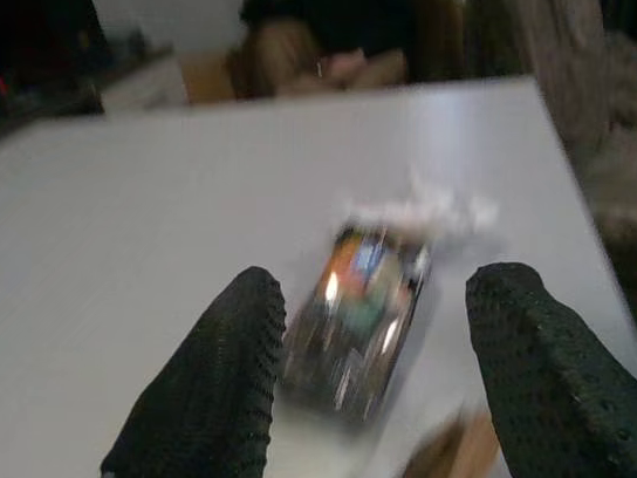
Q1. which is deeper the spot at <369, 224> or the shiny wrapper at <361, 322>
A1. The spot at <369, 224> is further away.

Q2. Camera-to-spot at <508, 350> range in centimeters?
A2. 8.1 centimeters.

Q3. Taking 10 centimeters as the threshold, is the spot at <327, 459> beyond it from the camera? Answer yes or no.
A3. Yes

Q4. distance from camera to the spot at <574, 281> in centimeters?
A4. The camera is 26.5 centimeters from the spot at <574, 281>.

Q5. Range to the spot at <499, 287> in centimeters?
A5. I'd say 8.7 centimeters.

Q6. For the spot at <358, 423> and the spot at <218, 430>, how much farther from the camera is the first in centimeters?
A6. 14.8 centimeters more distance.

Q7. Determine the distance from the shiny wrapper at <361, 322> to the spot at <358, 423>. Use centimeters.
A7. Looks like 4.6 centimeters.

